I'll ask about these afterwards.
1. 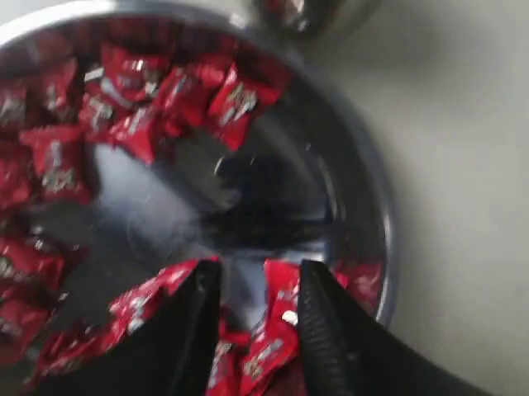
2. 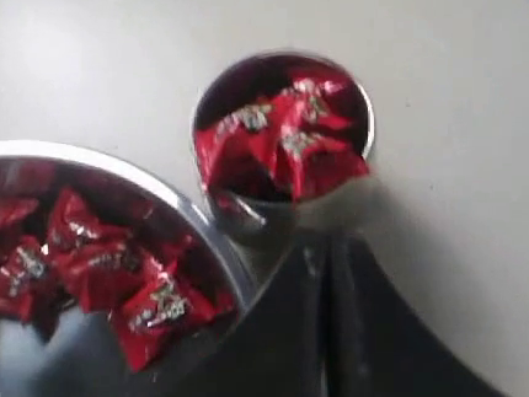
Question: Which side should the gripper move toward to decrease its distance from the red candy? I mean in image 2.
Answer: Left

